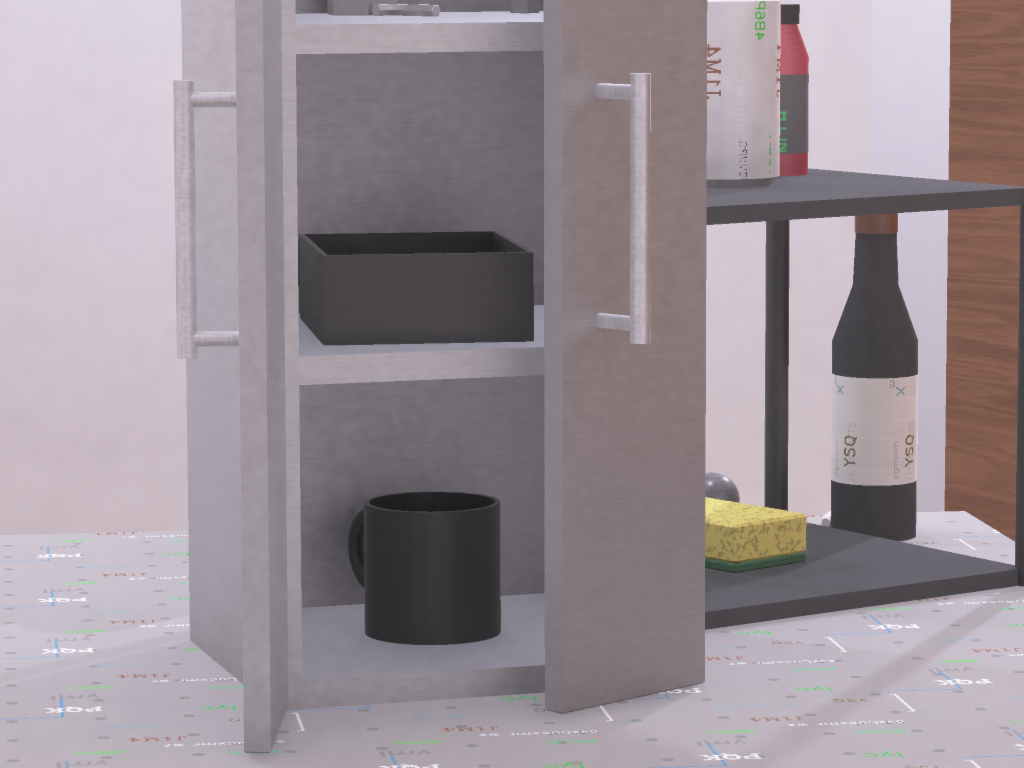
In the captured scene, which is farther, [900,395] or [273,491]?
[900,395]

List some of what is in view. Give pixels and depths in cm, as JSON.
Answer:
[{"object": "mug", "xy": [429, 566], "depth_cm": 216.2}, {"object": "hex key", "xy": [405, 10], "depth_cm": 218.6}]

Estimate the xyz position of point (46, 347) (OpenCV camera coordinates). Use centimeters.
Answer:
(-37.2, -2.9, 299.7)

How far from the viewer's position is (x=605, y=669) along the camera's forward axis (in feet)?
6.778

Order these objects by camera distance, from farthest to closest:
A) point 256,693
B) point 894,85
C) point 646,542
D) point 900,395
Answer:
1. point 894,85
2. point 900,395
3. point 646,542
4. point 256,693

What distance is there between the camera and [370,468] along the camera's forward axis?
228.8cm

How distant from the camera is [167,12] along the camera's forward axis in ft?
9.767

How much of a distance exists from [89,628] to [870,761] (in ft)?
1.896

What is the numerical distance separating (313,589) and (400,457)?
96 mm

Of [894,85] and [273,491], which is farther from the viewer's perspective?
[894,85]

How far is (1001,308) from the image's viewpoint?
6655 mm

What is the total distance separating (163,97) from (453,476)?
776 millimetres

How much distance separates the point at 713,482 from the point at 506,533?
1.207 feet

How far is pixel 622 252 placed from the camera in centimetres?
204.6

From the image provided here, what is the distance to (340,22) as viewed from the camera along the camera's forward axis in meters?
2.062

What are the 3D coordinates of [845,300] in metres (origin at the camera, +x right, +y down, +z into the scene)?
(0.274, -0.069, 3.081)

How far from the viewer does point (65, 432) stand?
3.007m

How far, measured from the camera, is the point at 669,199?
2.070 m
